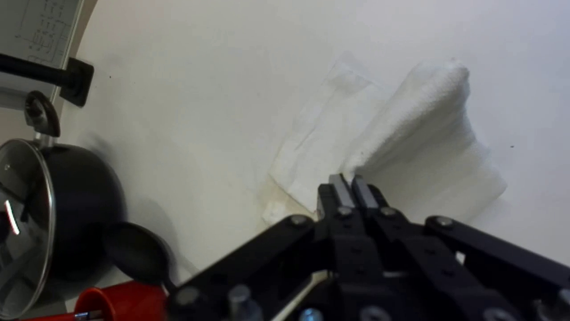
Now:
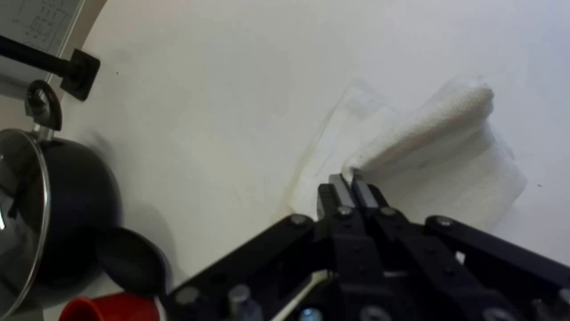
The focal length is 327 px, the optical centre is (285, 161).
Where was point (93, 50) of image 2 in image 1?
[86, 57]
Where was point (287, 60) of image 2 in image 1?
[264, 48]
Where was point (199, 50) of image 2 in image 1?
[182, 47]
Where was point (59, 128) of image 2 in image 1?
[57, 135]
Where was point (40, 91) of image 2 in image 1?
[36, 101]
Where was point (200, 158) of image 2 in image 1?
[192, 150]
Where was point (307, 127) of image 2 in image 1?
[287, 111]
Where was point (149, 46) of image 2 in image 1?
[136, 48]
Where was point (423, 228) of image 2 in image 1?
on the gripper
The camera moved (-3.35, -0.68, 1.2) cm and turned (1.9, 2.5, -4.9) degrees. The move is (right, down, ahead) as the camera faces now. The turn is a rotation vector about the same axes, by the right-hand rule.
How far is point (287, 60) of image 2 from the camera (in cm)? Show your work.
Same point in image 1: (264, 48)
Lens distortion: small
Corrected for the turn = (264, 48) rotated by (-1.9, -2.5, 4.9) degrees = (259, 58)
Disparity in x = 259 - 287 = -28 px
Pixels from centre = 259 - 285 = -26 px
Depth = (focal length × move right - pixels from centre × move ahead) / disparity = (327 × (-3.35) - (-26) × 1.2) / (-28) = (-1095.45 - (-31.2)) / (-28) = -1064.25 / (-28) = 38.0 cm
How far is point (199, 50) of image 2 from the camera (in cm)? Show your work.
Same point in image 1: (182, 47)
Lens distortion: small
Corrected for the turn = (182, 47) rotated by (-1.9, -2.5, 4.9) degrees = (177, 49)
Disparity in x = 177 - 199 = -22 px
Pixels from centre = 177 - 285 = -108 px
Depth = (focal length × move right - pixels from centre × move ahead) / disparity = (327 × (-3.35) - (-108) × 1.2) / (-22) = (-1095.45 - (-129.6)) / (-22) = -965.85 / (-22) = 43.9 cm
